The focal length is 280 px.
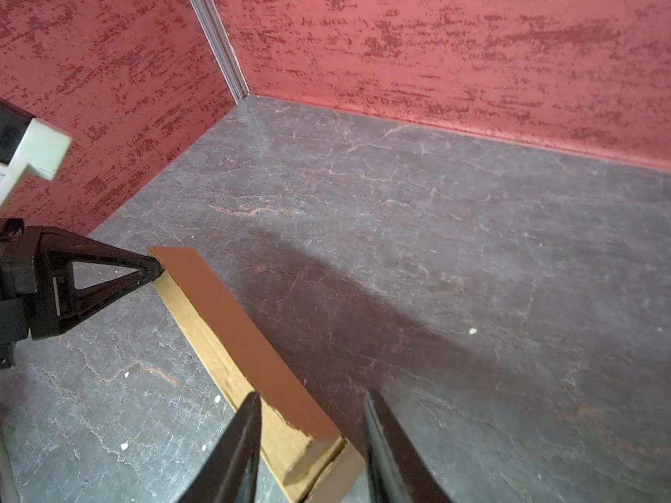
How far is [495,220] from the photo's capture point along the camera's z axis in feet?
1.232

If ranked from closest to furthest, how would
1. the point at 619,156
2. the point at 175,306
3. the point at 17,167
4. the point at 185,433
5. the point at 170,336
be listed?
1. the point at 17,167
2. the point at 175,306
3. the point at 185,433
4. the point at 170,336
5. the point at 619,156

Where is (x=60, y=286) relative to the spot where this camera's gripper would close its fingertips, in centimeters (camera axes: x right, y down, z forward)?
(-18.5, -2.4, 8.8)

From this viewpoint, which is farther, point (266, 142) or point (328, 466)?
point (266, 142)

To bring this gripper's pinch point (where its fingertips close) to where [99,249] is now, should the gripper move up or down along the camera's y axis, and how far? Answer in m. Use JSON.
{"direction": "up", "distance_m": 0.050}

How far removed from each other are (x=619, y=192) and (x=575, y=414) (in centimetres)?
25.5

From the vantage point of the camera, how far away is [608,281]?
1.028 ft

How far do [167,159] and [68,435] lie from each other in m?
0.553

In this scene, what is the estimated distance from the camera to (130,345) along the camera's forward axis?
0.373 m

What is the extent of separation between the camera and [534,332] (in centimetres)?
30.0

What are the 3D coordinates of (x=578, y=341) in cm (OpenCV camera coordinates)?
(22.4, 7.8, 28.9)

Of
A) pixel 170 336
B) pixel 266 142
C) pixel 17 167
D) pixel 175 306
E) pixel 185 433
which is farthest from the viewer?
pixel 266 142

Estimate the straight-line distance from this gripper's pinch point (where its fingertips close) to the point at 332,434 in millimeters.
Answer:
74

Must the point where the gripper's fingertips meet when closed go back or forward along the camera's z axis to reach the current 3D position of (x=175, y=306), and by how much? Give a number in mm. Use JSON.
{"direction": "forward", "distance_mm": 121}

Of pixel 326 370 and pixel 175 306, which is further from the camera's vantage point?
pixel 326 370

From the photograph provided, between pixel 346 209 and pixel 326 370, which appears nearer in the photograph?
pixel 326 370

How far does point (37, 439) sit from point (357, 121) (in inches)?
25.85

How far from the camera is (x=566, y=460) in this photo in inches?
9.70

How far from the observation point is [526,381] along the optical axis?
0.915ft

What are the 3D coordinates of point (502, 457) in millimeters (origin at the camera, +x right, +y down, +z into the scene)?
(136, 159, 253)

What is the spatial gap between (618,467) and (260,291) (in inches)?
14.24

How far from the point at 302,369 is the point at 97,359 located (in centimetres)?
30.2

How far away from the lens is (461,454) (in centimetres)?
25.8

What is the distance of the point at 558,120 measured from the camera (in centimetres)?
41.4

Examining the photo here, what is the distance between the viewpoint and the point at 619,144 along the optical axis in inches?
15.71

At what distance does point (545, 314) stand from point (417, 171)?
0.783 feet

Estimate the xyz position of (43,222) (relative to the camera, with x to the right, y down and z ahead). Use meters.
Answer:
(-0.582, -0.054, 0.507)
